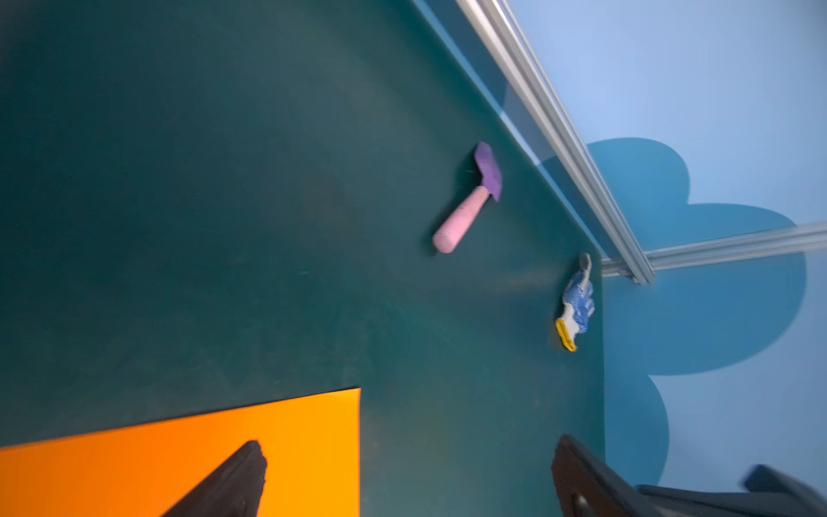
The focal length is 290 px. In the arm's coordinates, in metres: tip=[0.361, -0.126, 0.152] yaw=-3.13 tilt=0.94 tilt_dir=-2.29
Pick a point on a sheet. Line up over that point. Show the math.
Sheet: pixel (134, 466)
Where the gripper would land: (265, 389)
Gap right in the image ≈ -0.062 m
Gap up in the image ≈ -0.028 m
Image right, in the arm's axes = (cos(yaw), sin(yaw)) = (cos(-3.13), sin(-3.13)) = (-1.000, -0.012)
Image up, in the arm's axes = (-sin(yaw), cos(yaw)) = (0.012, -1.000)
Move = gap right × image right + gap up × image up = -0.062 × (-1.000, -0.012) + (-0.028) × (0.012, -1.000) = (0.062, 0.029) m
Target = tip + move = (0.361, -0.126) + (0.062, 0.029) = (0.423, -0.097) m
Length of the move = √(0.062² + 0.029²) = 0.068 m
Lined up before the move (within 0.02 m)? 0.068 ≥ 0.02, so no
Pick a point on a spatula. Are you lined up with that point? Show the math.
Spatula: pixel (466, 211)
Where the gripper would land: (265, 389)
Gap right in the image ≈ 0.184 m
Gap up in the image ≈ 0.157 m
Image right, in the arm's axes = (cos(yaw), sin(yaw)) = (cos(-3.13), sin(-3.13)) = (-1.000, -0.012)
Image up, in the arm's axes = (-sin(yaw), cos(yaw)) = (0.012, -1.000)
Move = gap right × image right + gap up × image up = 0.184 × (-1.000, -0.012) + 0.157 × (0.012, -1.000) = (-0.182, -0.159) m
Target = tip + move = (0.361, -0.126) + (-0.182, -0.159) = (0.179, -0.285) m
Length of the move = √((-0.182)² + (-0.159)²) = 0.242 m
Lined up (within 0.02 m)? 0.242 ≥ 0.02, so no
